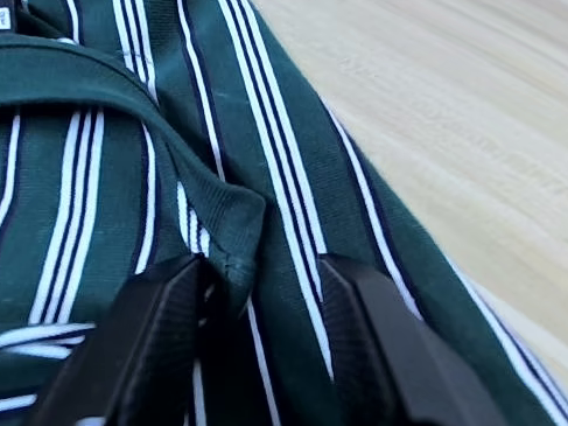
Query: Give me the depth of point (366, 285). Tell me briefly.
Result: Estimated at 7.8 centimeters.
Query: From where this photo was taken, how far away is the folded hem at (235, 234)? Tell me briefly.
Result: That's 9.9 centimeters.
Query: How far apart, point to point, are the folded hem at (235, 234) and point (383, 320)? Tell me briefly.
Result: The distance is about 4.8 centimeters.
